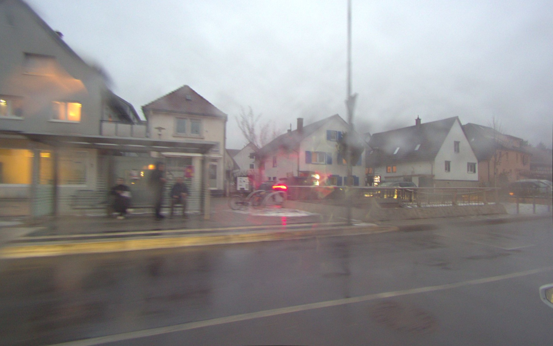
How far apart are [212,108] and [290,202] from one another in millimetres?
12881

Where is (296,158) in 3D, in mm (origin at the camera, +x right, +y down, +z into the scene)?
(1760, -1533, 27808)

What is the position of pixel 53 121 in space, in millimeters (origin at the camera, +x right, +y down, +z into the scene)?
(-14620, -3333, 18442)

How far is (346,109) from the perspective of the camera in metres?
8.20

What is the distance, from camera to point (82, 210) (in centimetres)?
910

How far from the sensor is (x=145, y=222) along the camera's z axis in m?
7.54

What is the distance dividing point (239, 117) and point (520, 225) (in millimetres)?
13685

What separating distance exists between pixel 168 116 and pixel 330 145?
610 inches

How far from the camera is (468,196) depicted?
1160cm

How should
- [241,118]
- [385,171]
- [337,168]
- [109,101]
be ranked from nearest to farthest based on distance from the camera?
[241,118]
[109,101]
[337,168]
[385,171]

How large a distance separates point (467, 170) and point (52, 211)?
42.2 meters

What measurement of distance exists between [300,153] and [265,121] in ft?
40.4

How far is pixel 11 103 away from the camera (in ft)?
59.5

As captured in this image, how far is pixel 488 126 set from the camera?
21.9 metres

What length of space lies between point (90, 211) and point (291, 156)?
68.6 feet

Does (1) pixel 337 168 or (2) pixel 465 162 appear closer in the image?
(1) pixel 337 168

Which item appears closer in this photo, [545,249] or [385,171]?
[545,249]

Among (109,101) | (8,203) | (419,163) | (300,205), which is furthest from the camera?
(419,163)

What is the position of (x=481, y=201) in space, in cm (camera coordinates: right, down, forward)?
(852, 108, 1192)

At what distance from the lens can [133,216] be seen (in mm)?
8445

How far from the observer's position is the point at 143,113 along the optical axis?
2101 cm

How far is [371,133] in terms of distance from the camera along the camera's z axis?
48.0 m

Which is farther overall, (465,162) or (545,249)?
(465,162)
